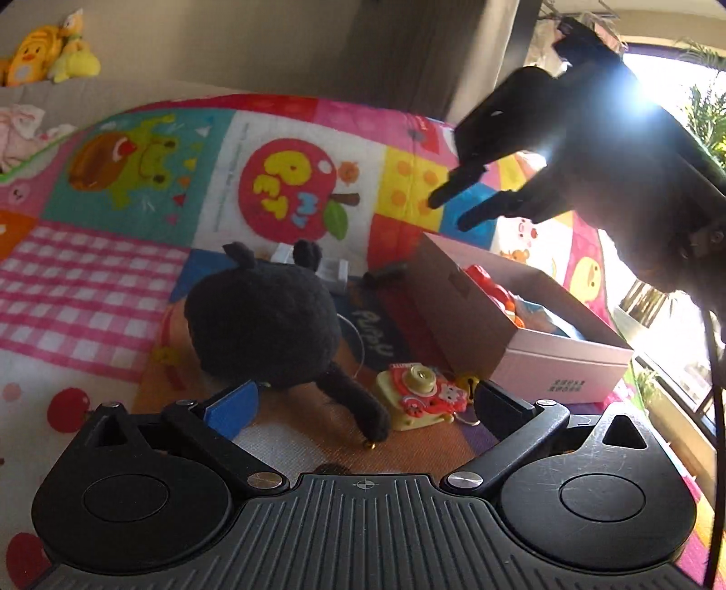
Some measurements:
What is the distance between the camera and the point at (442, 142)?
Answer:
around 18.1 in
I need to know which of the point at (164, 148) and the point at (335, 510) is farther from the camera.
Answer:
the point at (164, 148)
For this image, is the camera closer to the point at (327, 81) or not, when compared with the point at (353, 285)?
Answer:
no
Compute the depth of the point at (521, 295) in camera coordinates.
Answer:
around 16.9 in
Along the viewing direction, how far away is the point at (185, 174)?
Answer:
around 12.5 in
